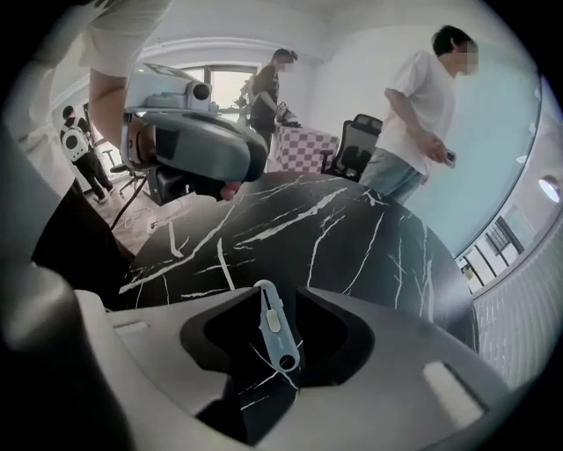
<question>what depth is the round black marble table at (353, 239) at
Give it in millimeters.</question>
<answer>Its depth is about 253 mm.</answer>
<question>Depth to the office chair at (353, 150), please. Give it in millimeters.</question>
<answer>The depth is 1307 mm.</answer>
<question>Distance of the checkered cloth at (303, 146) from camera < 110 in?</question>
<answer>yes</answer>
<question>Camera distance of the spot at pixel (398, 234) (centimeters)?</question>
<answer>Depth: 27.8 cm.</answer>
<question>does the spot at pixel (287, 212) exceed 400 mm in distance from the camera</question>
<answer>no</answer>
